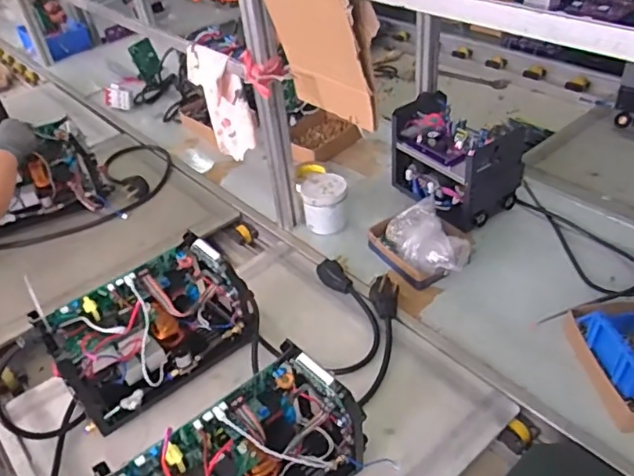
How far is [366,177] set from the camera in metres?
1.337

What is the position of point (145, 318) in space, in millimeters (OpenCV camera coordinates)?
(-254, 119, 813)

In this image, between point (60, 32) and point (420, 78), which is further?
point (60, 32)

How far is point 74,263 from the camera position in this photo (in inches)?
47.57

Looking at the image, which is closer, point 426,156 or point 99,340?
point 99,340

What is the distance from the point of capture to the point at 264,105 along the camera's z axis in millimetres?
1033

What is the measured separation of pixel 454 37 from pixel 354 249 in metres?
1.256

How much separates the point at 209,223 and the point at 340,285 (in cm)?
40.2

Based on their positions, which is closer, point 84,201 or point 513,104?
point 84,201

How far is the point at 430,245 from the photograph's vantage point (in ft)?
3.252

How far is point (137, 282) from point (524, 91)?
1.476 metres

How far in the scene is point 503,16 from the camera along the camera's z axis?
1.889ft

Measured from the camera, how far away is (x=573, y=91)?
1755 mm

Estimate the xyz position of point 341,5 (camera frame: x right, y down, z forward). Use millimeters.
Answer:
(33, -311, 757)

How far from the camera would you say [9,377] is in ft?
3.279

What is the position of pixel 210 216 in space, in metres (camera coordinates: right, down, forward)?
(-0.247, -0.049, 1.292)

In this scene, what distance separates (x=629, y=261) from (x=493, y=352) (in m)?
0.368

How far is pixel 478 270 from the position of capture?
3.551 feet

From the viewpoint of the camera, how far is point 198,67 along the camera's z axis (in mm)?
1143

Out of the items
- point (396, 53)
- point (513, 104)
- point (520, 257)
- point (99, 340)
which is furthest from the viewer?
point (396, 53)

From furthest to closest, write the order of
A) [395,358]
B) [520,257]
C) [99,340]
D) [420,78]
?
[420,78], [520,257], [395,358], [99,340]

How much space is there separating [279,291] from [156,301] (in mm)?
278

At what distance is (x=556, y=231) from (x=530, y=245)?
7.5cm
